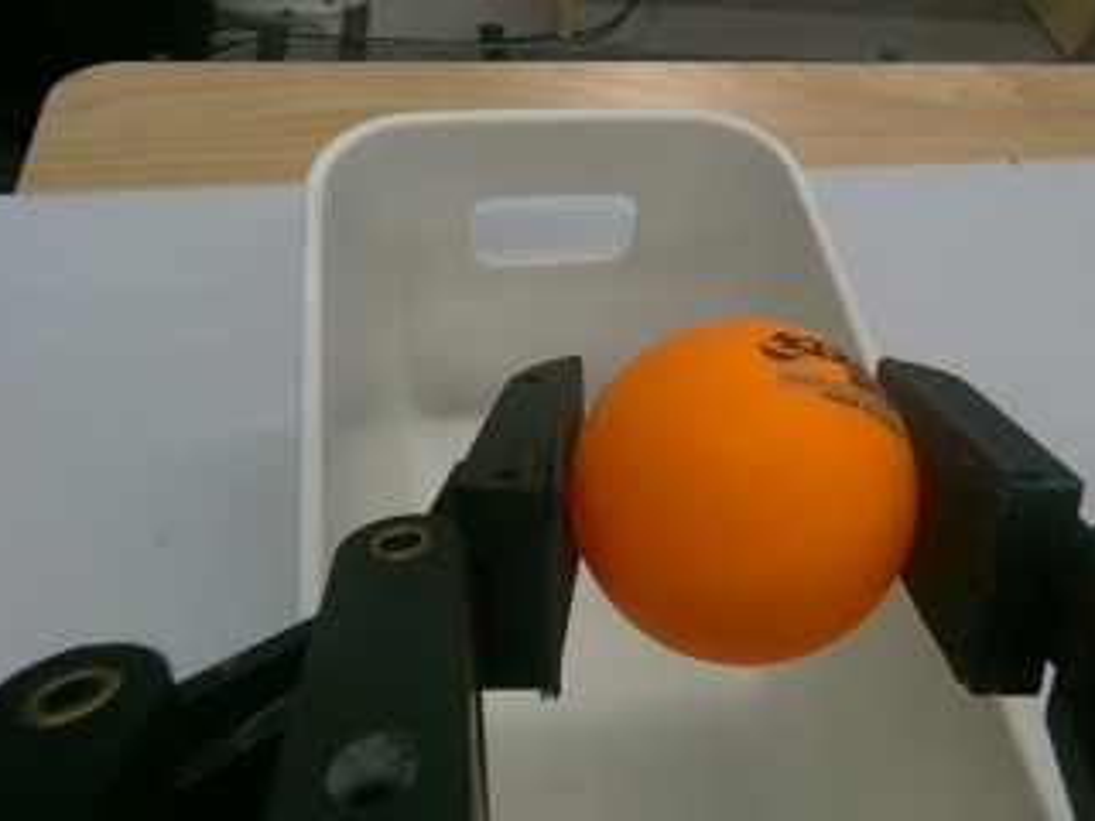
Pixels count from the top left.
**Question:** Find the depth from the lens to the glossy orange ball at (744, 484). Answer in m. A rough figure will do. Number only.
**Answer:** 0.08

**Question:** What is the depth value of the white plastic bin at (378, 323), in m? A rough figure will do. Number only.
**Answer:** 0.18

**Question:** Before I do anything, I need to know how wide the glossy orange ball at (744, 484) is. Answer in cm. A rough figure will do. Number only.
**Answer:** 4

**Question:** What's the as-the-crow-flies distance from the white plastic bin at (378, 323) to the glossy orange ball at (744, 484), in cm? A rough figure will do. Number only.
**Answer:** 13

